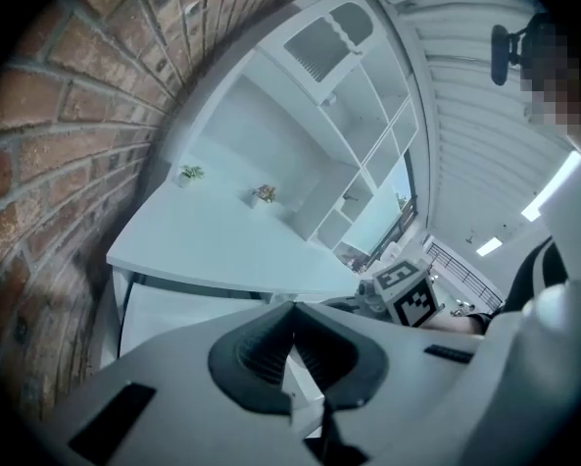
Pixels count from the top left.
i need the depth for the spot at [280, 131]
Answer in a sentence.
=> The spot at [280, 131] lies at roughly 28.8 inches from the camera.
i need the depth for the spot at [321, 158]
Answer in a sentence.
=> The spot at [321, 158] lies at roughly 37.1 inches from the camera.
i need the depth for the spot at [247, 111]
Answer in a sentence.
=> The spot at [247, 111] lies at roughly 23.6 inches from the camera.
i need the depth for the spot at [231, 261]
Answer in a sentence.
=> The spot at [231, 261] lies at roughly 12.0 inches from the camera.
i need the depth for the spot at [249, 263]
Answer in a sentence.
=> The spot at [249, 263] lies at roughly 13.5 inches from the camera.
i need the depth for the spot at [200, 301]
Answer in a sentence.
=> The spot at [200, 301] lies at roughly 12.1 inches from the camera.
